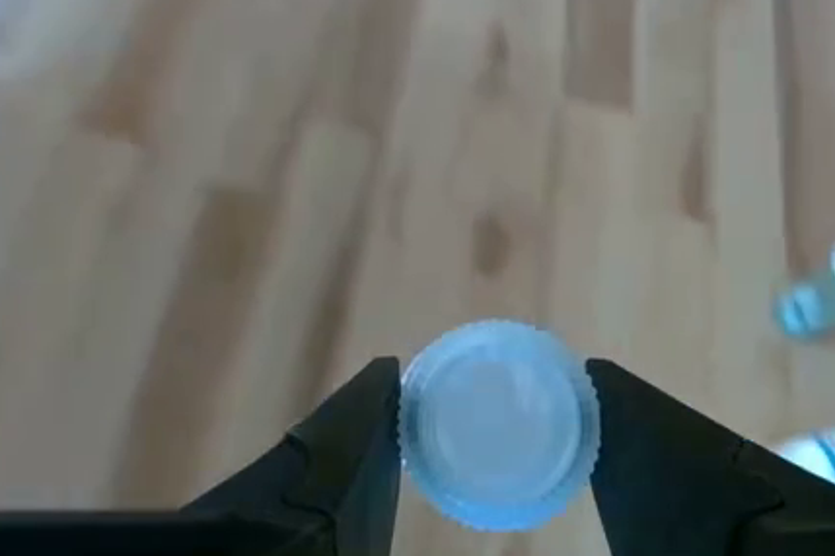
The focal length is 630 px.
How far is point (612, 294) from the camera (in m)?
0.320
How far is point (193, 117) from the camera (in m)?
0.345
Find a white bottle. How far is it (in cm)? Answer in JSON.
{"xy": [497, 450], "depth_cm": 9.1}
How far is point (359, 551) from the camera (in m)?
0.070
